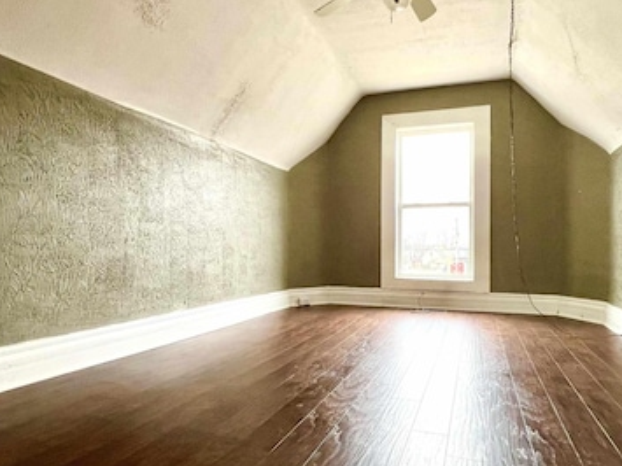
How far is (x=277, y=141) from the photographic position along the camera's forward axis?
13.7 ft

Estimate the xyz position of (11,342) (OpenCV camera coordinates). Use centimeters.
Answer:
(-140, 52, 199)

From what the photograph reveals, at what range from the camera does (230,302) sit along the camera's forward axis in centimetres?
371

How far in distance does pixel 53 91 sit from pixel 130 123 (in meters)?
0.51

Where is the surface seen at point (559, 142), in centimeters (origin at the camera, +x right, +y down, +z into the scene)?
(239, -86, 417)

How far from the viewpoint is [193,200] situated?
327 cm

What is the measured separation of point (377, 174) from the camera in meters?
4.80

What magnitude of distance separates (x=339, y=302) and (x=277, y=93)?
7.90ft

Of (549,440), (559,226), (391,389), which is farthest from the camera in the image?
(559,226)

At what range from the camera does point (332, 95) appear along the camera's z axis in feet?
13.9

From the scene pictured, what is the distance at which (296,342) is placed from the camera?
9.64 feet

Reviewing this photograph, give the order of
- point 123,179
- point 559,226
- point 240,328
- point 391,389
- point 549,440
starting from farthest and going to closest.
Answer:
1. point 559,226
2. point 240,328
3. point 123,179
4. point 391,389
5. point 549,440

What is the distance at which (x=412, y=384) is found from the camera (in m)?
2.01

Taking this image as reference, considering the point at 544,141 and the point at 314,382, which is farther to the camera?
the point at 544,141

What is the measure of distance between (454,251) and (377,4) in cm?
261

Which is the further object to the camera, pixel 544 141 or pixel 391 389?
pixel 544 141

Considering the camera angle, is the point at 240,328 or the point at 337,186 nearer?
the point at 240,328

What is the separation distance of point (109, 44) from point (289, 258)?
2883 mm

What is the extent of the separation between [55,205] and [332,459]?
1.86m

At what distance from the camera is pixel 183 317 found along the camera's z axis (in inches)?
123

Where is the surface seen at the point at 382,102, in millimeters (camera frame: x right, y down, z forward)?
(788, -1419, 4772)

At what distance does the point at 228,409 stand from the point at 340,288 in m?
3.26

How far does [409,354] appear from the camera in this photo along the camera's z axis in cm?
258
